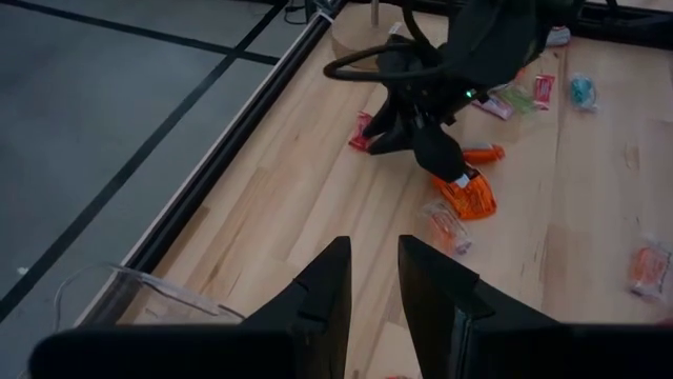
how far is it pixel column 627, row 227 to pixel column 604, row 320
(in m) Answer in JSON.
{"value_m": 0.114}
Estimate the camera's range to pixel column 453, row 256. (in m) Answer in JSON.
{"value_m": 0.359}
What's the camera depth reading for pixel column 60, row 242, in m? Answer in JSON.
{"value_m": 1.382}
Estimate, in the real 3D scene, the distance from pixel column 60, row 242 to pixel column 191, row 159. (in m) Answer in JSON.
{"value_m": 0.616}
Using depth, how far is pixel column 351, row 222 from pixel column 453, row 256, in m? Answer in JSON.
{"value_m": 0.116}
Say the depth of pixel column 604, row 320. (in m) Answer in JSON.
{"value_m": 0.316}
